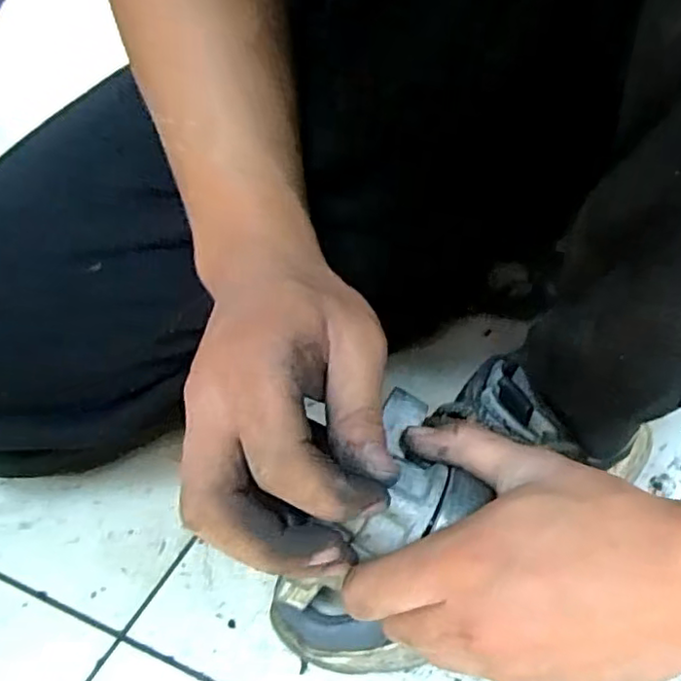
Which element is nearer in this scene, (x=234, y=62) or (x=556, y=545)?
(x=556, y=545)

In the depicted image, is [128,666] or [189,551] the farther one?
[189,551]

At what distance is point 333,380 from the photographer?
0.235 m

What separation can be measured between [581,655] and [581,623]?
0.50 inches

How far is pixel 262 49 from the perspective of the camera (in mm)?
318

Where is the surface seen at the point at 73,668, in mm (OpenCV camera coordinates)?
(-148, 185, 351)

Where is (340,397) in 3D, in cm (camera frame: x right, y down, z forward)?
(0.1, 2.2, 23.1)

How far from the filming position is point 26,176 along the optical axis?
1.283 feet

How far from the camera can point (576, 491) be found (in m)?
0.196

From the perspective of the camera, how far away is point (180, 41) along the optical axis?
0.318 meters

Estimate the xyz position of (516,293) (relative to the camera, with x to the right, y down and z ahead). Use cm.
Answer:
(14.2, -3.5, 50.2)

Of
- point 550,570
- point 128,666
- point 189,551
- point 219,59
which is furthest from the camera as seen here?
point 189,551

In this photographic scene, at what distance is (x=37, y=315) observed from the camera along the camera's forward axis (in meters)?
0.354

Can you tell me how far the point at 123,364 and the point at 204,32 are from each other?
156mm

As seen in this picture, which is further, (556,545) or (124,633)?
(124,633)

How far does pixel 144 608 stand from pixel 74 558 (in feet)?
0.187

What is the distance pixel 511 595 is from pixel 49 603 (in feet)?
1.018

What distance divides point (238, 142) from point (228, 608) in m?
0.249

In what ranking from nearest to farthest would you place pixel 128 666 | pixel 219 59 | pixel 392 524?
pixel 392 524 → pixel 219 59 → pixel 128 666

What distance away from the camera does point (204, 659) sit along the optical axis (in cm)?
34.7

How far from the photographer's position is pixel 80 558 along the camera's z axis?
397 mm

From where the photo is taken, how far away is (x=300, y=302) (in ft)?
0.771

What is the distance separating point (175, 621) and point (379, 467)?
0.222 metres
